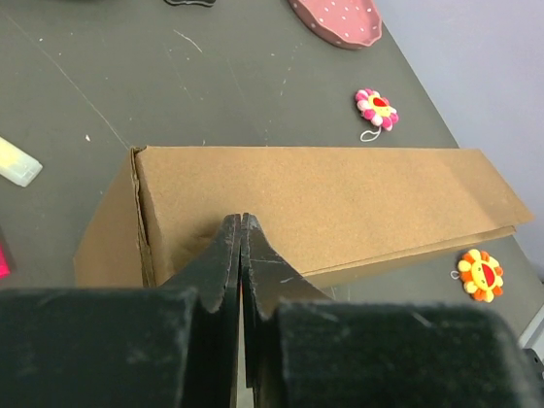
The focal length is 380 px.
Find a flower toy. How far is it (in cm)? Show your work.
Location: (480, 269)
Endpoints: (461, 258), (501, 294)
Size in the image = √((501 − 461)² + (294 − 258)²) = 54 px
True size ≈ 6.8 cm
Distance = focal length × true size / size in the image = 380 × 6.8 / 54 = 47.9 cm
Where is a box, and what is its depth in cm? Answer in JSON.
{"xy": [346, 213], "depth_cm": 18.2}
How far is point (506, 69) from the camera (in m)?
0.61
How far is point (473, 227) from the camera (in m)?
0.22
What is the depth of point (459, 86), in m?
0.67
